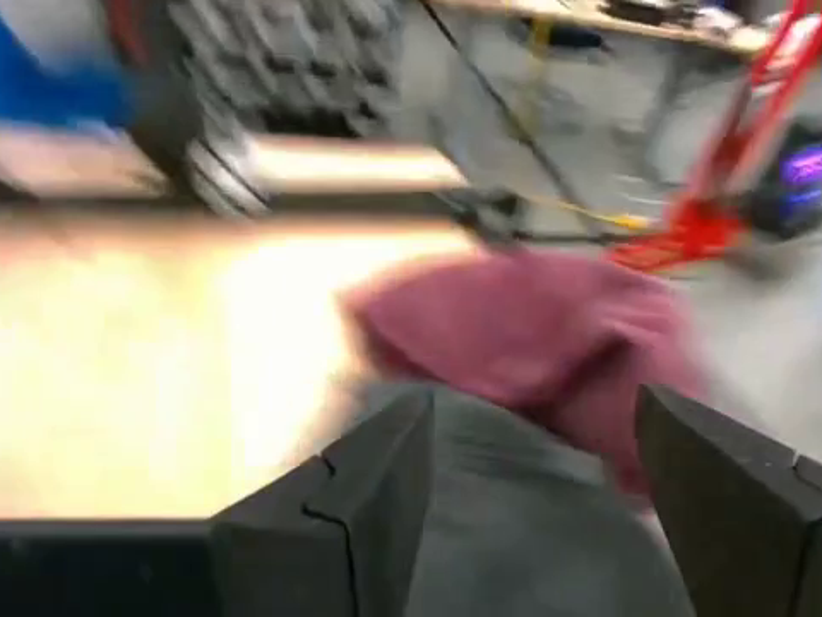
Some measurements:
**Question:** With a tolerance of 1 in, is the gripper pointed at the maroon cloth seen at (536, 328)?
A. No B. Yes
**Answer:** A

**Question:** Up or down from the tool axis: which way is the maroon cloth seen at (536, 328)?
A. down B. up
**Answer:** A

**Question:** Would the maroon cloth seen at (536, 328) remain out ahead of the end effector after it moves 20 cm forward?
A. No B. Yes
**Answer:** A

